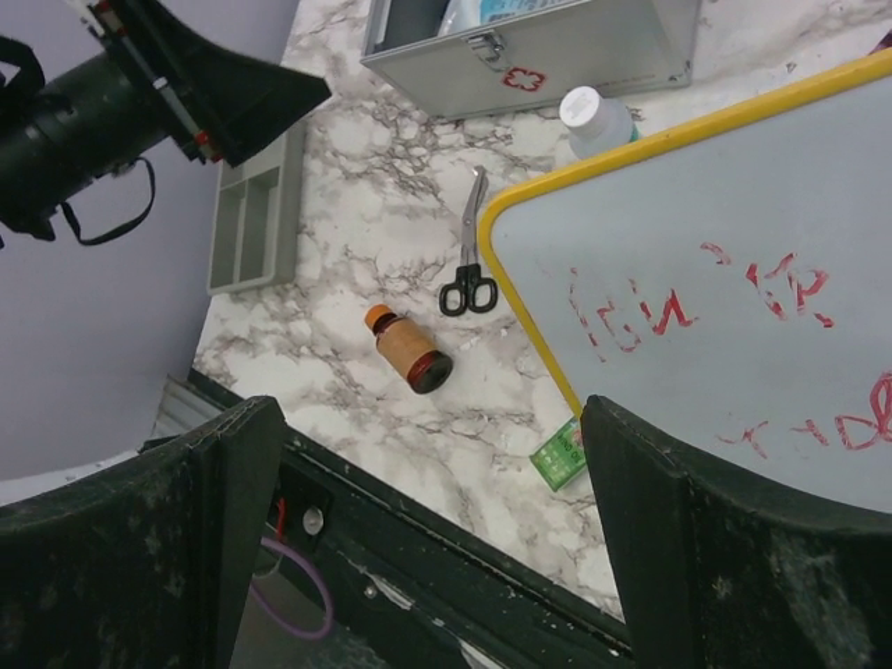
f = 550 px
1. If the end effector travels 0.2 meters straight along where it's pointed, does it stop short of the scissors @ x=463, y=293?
Yep
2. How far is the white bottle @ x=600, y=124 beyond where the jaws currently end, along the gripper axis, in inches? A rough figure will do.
Approximately 10 inches
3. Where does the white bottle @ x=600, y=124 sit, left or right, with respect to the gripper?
Right
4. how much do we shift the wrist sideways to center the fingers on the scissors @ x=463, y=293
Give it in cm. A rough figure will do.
Right by 2 centimeters
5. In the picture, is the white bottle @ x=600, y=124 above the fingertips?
Yep
